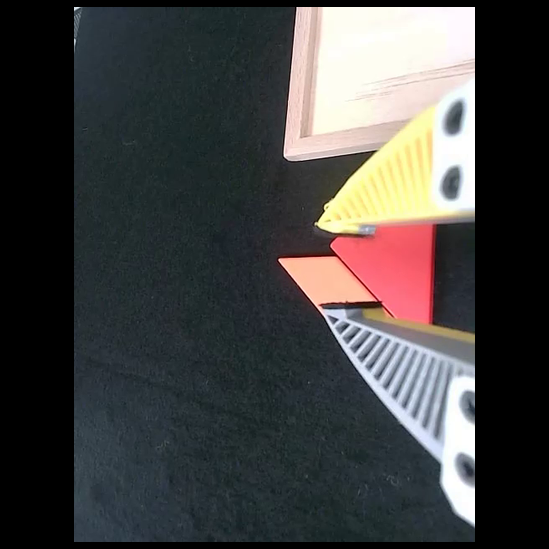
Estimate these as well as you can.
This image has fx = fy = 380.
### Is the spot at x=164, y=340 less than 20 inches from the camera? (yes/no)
yes

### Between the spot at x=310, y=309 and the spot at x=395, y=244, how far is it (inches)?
2.3 inches

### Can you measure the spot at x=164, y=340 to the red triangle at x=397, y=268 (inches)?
6.6 inches

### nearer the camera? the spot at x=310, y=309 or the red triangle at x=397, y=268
the red triangle at x=397, y=268

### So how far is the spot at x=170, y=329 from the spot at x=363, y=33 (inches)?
8.4 inches

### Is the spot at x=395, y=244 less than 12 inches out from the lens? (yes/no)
yes

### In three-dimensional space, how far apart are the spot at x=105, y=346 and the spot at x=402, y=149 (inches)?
10.9 inches

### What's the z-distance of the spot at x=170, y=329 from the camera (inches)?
10.5 inches

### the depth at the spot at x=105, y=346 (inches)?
11.9 inches

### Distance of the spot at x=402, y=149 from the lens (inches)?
3.7 inches

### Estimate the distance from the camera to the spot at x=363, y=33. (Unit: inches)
8.0 inches

